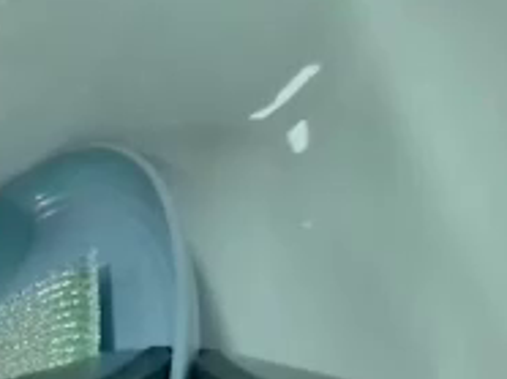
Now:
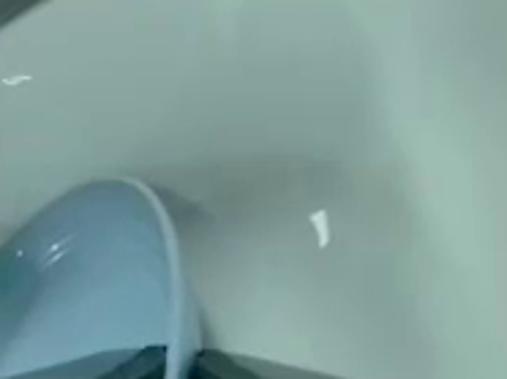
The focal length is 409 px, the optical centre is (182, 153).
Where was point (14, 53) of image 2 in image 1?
out of view
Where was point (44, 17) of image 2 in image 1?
out of view
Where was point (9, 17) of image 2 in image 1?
out of view
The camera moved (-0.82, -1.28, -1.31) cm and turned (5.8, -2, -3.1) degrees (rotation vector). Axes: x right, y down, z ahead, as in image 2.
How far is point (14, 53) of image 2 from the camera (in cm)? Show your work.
Match in image 1: out of view, so can't triangulate
Depth by eye ≈ 18.1 cm
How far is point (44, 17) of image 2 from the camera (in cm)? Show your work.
Match in image 1: out of view, so can't triangulate
Depth by eye ≈ 16.7 cm
